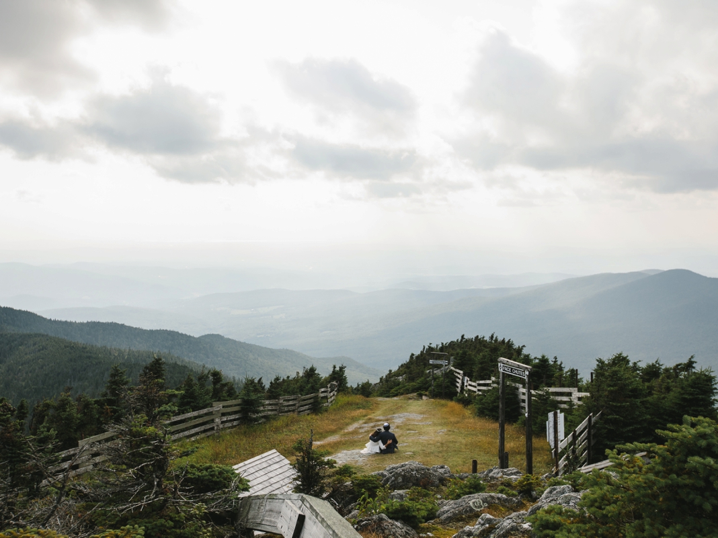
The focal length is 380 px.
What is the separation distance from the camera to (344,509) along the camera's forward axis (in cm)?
711

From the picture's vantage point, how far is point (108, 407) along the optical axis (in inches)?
598

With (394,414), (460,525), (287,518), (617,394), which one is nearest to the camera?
(287,518)

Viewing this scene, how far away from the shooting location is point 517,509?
688cm

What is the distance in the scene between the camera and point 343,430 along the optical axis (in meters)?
17.8

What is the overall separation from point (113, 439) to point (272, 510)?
2.60m

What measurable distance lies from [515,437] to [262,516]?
1322cm

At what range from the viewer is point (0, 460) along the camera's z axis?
12461mm

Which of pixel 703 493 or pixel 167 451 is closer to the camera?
pixel 703 493

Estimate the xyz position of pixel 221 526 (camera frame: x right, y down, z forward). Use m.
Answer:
(-1.58, 3.00, 4.33)

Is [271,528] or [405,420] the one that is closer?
[271,528]

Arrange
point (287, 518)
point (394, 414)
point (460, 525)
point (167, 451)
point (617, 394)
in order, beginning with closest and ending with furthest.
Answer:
point (287, 518)
point (167, 451)
point (460, 525)
point (617, 394)
point (394, 414)

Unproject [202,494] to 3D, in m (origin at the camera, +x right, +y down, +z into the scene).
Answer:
(-1.86, 2.71, 4.50)

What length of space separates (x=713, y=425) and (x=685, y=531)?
1100mm

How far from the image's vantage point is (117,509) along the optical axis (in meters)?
3.87

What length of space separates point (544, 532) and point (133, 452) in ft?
15.2

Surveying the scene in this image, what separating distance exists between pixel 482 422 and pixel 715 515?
15.1m

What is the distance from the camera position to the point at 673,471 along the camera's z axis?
3.53 metres

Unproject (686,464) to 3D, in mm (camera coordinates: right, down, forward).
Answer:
(2954, 1782, 3385)

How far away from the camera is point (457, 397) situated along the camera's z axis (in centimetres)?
2343

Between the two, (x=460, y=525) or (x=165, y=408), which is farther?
(x=460, y=525)

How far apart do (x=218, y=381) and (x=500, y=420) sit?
15.1 meters

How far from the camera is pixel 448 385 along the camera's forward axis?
26940 mm
